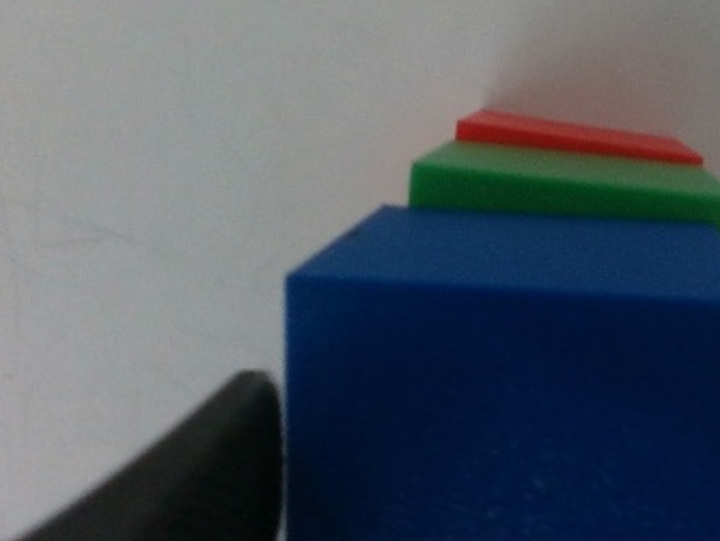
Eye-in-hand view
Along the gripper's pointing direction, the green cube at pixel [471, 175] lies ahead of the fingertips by 50 mm.
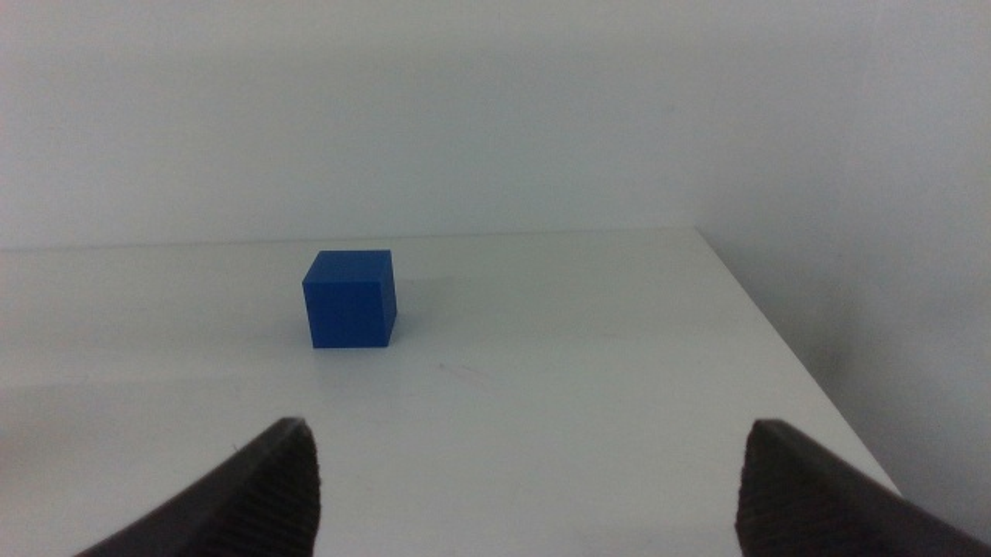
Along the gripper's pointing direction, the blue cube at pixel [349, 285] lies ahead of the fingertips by 323 mm.
